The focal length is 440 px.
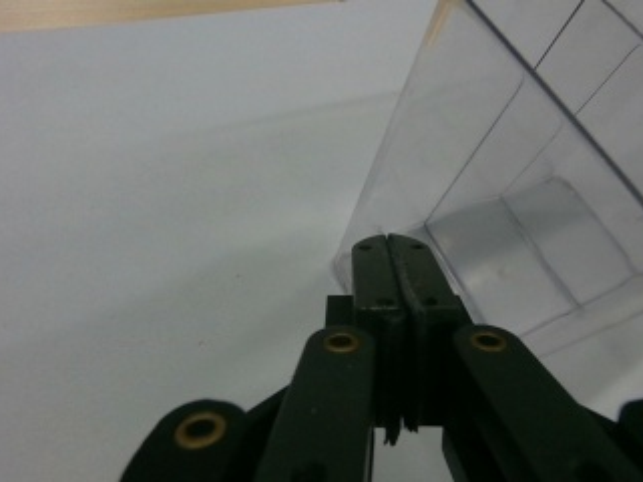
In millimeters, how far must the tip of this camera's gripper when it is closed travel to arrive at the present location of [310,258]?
50

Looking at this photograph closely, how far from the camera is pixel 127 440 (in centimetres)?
12.0

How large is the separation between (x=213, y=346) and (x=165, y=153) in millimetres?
78

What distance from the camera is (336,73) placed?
0.211 metres

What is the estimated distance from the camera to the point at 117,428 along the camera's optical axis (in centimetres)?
12.1

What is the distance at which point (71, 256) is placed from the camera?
143 mm

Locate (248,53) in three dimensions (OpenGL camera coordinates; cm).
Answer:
(-3.4, 8.8, -20.7)

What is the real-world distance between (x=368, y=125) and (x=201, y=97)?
0.073 metres

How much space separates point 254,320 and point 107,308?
44 mm

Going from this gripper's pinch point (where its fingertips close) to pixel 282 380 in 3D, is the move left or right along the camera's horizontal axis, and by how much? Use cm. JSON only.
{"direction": "left", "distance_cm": 2.9}

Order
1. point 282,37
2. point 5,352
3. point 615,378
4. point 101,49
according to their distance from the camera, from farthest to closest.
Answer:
point 282,37 → point 101,49 → point 615,378 → point 5,352

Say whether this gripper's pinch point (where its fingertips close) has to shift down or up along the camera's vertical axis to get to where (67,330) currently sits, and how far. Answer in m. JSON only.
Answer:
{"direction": "down", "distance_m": 0.018}

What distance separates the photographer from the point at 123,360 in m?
0.130

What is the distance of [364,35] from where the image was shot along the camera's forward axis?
231 mm

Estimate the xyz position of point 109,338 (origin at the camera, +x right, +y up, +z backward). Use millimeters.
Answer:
(-62, -29, -132)

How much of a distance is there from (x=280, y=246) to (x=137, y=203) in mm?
51

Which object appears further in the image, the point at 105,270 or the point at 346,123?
the point at 346,123

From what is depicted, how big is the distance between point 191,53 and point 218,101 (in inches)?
1.23

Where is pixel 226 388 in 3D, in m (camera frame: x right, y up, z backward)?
(-0.028, -0.043, -0.130)

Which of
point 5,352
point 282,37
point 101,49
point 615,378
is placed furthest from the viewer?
point 282,37

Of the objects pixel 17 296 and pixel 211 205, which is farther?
pixel 211 205

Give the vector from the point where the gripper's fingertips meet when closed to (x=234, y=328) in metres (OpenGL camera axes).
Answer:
(-0.045, -0.020, -0.027)

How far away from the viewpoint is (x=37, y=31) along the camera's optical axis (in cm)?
19.0

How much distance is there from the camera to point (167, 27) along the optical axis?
20.6 centimetres

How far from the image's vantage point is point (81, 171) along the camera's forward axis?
159 millimetres

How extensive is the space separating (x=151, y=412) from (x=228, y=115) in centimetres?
11.8
